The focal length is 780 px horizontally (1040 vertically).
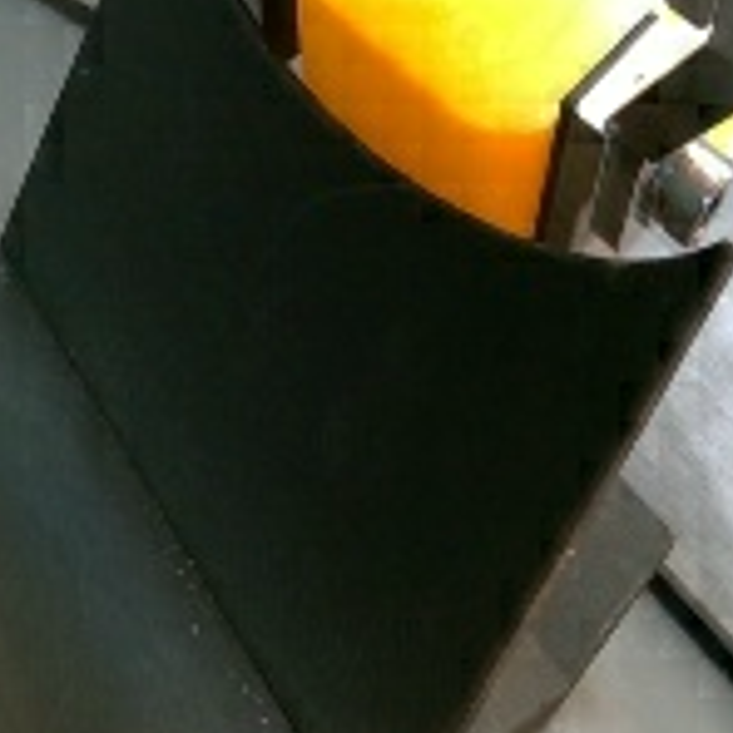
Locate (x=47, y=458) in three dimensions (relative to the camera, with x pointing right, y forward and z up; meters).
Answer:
(-0.049, 0.121, -0.011)

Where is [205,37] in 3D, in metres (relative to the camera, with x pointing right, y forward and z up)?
(-0.028, 0.134, 0.043)

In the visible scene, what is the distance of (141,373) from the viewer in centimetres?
13.6

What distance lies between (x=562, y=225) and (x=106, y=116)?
0.287 ft

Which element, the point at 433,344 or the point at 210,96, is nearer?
the point at 433,344

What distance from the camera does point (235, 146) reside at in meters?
0.13

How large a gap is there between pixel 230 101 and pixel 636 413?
0.08m

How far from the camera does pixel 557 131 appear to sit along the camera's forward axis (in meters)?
0.11

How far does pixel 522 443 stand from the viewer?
10.1cm

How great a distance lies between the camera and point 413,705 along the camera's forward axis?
0.11 metres

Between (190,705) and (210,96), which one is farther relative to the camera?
(210,96)

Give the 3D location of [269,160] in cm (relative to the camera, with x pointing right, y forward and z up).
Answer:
(-1.6, 12.4, 2.5)

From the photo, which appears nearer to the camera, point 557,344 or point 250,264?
point 557,344

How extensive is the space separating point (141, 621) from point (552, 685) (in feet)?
0.30

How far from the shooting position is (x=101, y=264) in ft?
0.47

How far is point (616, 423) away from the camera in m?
0.10

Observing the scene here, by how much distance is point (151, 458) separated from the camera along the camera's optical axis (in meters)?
0.13

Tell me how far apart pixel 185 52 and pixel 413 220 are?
53 mm

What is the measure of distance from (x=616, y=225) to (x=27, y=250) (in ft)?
0.38

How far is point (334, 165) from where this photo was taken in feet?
0.39

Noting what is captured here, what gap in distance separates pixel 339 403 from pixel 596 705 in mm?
113
